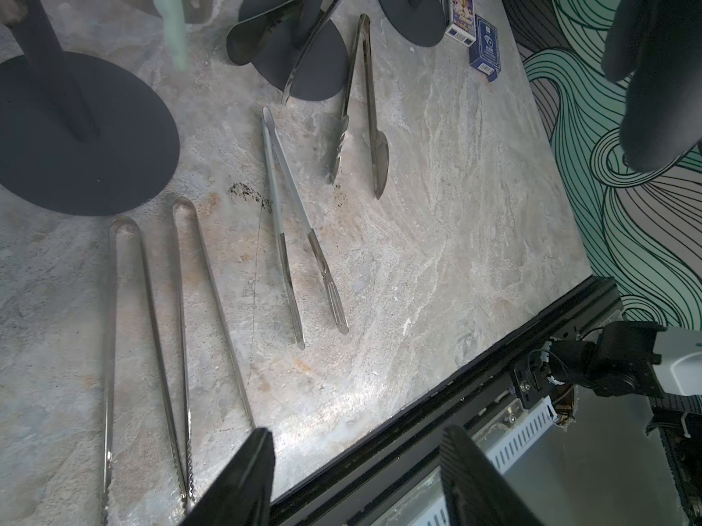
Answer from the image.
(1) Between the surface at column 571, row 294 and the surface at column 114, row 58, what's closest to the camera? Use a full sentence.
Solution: Between the surface at column 114, row 58 and the surface at column 571, row 294, the nearer to the camera turns out to be the surface at column 114, row 58.
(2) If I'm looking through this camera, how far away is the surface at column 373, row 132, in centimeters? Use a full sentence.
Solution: The image puts the surface at column 373, row 132 at a depth of 41.2 cm.
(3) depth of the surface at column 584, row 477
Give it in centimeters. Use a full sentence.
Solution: The z-distance from the camera to the surface at column 584, row 477 is 48.3 cm.
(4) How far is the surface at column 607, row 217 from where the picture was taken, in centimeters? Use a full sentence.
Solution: Seen from the camera, the surface at column 607, row 217 lies at a depth of 63.5 cm.
